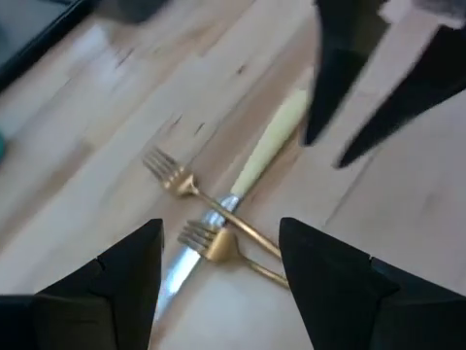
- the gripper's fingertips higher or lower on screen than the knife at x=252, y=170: Lower.
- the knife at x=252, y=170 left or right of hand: Right.
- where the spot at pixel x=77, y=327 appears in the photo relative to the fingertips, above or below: Below.
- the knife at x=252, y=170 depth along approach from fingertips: 14 cm.
